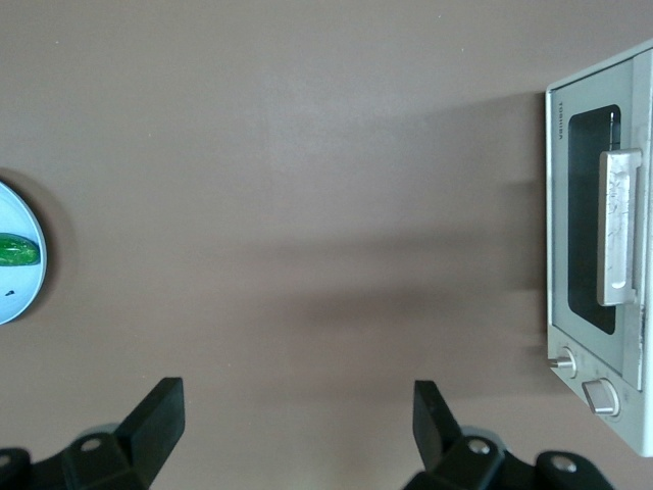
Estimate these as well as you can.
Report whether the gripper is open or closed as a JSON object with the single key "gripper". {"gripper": "open"}
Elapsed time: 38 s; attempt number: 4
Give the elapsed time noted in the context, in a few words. 38 seconds
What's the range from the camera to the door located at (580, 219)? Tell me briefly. The door located at (580, 219) sits about 17.0 inches away.
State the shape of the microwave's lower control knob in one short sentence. The knob is round.
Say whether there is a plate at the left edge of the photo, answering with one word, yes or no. Yes
